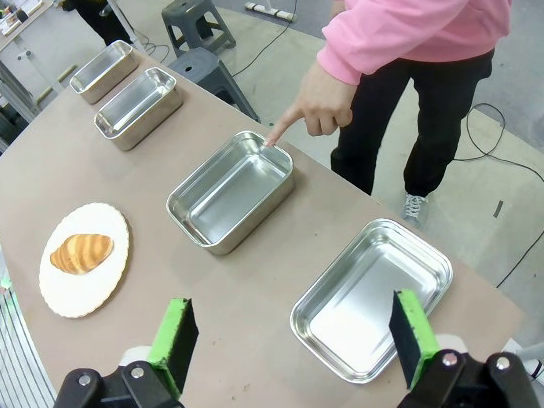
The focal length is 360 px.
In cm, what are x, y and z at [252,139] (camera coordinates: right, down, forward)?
(-3.1, -10.3, 57.1)

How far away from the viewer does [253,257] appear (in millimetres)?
518

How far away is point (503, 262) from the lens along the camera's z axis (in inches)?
47.34

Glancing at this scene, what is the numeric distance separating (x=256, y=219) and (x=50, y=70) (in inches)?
132.61

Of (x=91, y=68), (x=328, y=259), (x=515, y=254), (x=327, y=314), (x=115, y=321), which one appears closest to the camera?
(x=327, y=314)

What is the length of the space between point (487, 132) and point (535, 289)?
0.769m

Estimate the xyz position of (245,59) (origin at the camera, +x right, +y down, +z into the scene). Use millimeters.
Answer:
(-173, -936, 2214)

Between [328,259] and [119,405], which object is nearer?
[119,405]

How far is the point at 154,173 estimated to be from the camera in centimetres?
65.1

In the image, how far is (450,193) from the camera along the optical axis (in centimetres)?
140.7

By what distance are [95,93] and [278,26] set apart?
1.841m

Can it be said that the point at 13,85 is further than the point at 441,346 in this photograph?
Yes

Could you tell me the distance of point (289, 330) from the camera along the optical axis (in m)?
0.452

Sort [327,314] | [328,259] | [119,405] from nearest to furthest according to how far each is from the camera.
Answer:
[119,405], [327,314], [328,259]

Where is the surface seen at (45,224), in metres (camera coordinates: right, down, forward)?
(-0.487, 0.044, 0.672)

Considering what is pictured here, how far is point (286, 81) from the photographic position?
6.592 feet

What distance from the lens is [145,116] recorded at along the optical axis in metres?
0.671

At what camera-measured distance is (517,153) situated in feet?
4.559

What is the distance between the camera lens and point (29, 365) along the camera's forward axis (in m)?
0.684

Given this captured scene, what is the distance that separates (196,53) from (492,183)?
1480 millimetres

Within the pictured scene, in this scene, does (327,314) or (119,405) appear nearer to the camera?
(119,405)

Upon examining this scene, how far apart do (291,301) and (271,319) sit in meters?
0.036

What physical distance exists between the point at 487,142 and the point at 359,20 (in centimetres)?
137.1
